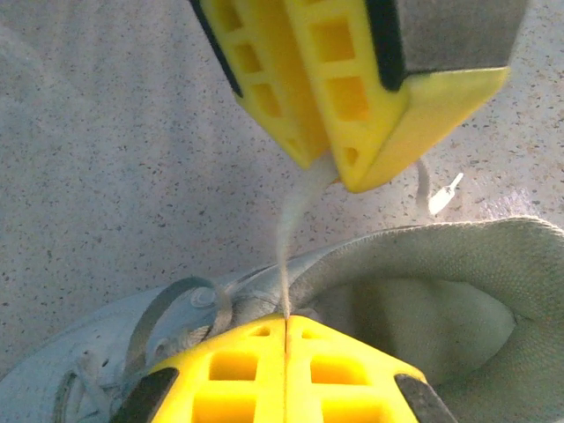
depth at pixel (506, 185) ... 21 centimeters
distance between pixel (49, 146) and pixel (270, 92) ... 30 centimeters
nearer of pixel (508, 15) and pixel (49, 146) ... Pixel (508, 15)
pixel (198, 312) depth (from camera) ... 14 centimeters
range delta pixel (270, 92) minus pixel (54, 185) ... -20 centimeters
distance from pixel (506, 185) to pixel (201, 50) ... 27 centimeters
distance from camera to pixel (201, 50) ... 31 centimeters
